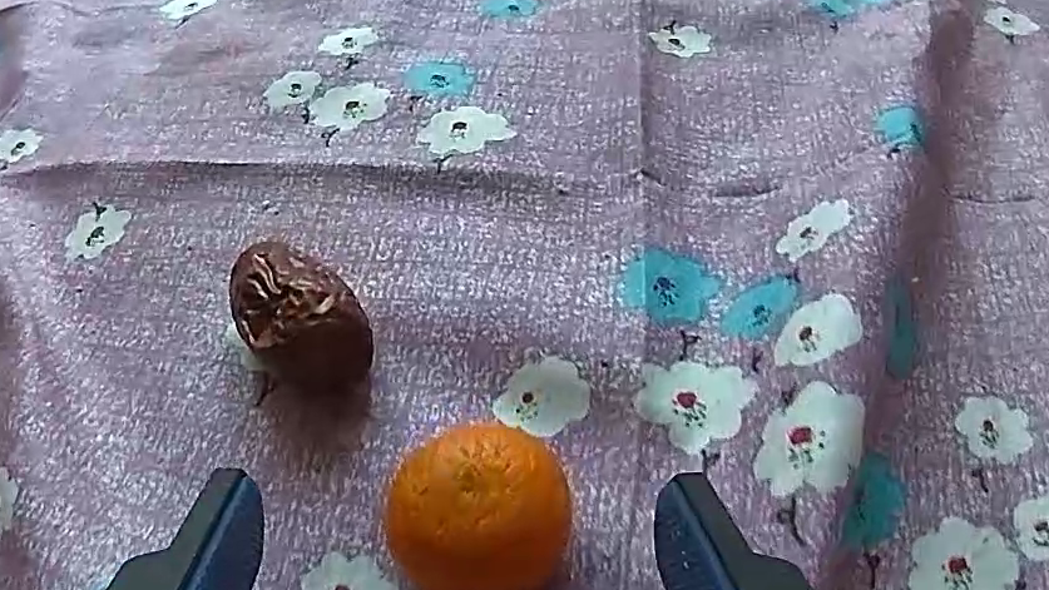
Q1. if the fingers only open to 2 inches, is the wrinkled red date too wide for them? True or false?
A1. False.

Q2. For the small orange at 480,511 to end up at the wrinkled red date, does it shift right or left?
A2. Left.

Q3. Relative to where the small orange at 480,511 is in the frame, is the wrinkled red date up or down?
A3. Up.

